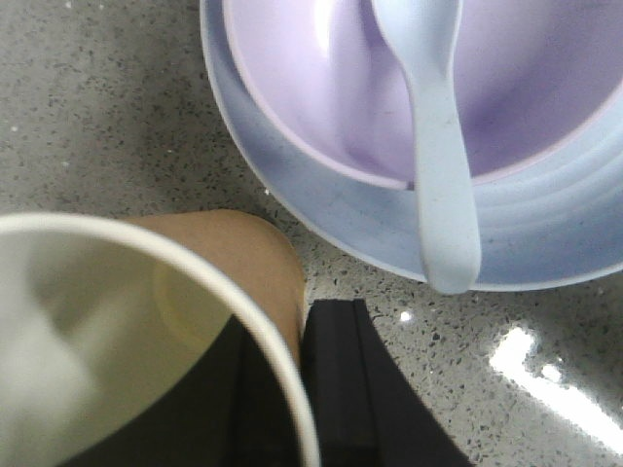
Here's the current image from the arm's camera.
**Question:** Say which is more distant from the camera: the surface at (422, 327) or the surface at (510, 103).
**Answer:** the surface at (422, 327)

**Question:** What margin of depth does the surface at (199, 239) have over the surface at (348, 450)? Report lengths in cm.
**Answer:** roughly 2.7 cm

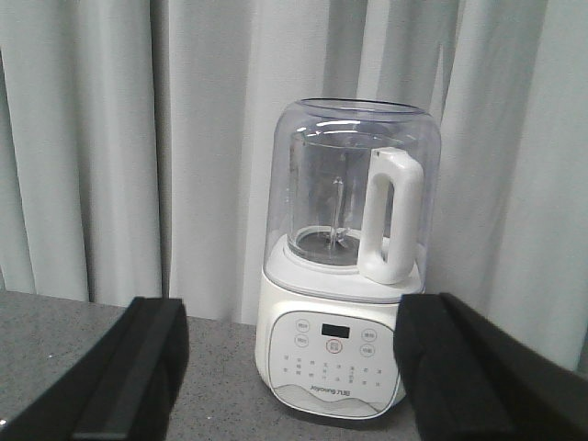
**Question:** Say which is more distant from the camera: the surface at (184, 333) or the surface at (49, 47).
**Answer:** the surface at (49, 47)

**Question:** What margin of depth does the surface at (465, 156) have over the surface at (405, 246)? Report lengths in cm.
**Answer:** roughly 12.2 cm

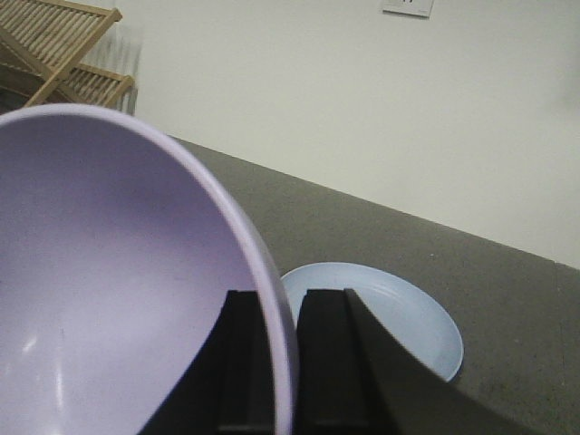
**Question:** Say which is more distant from the camera: the surface at (490, 195) or the surface at (217, 99).
**Answer:** the surface at (217, 99)

**Question:** What margin of depth does the surface at (218, 145) have over the surface at (547, 369)? Report lengths in cm.
**Answer:** roughly 55.0 cm

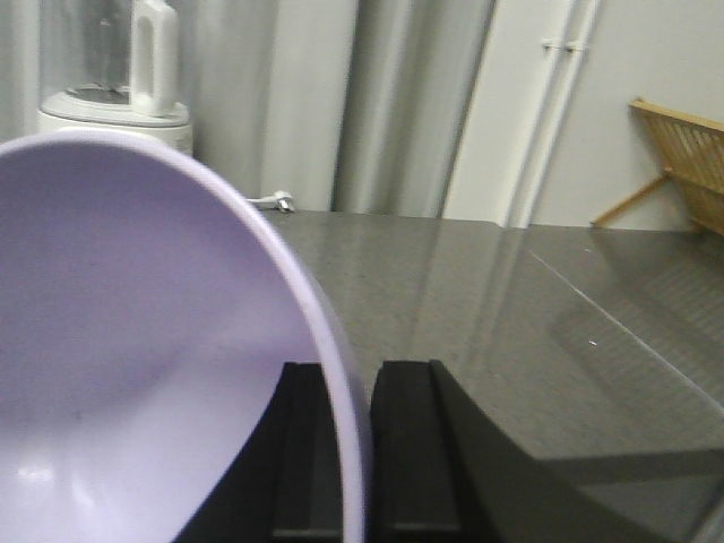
**Question:** Say which is more distant from the camera: the surface at (442, 115) or the surface at (330, 470).
**Answer:** the surface at (442, 115)

**Question:** What margin of depth does the surface at (279, 122) have over the surface at (315, 368)? Report lengths in cm.
**Answer:** roughly 87.2 cm

